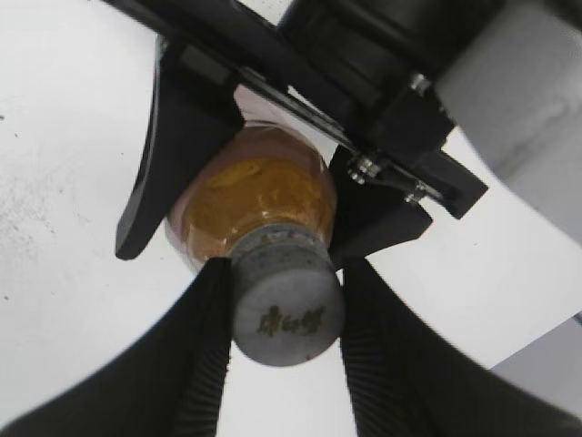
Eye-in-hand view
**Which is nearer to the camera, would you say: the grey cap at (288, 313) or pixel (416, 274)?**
The grey cap at (288, 313).

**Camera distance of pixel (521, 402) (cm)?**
6.2 centimeters.

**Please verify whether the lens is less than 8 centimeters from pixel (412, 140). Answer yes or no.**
No.

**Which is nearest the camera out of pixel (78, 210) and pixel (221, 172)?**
Pixel (221, 172).

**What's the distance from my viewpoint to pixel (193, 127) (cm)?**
11.6 centimeters.

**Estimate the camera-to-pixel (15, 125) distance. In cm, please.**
27.9 centimeters.

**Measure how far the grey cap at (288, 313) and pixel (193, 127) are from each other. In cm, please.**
5.3 centimeters.

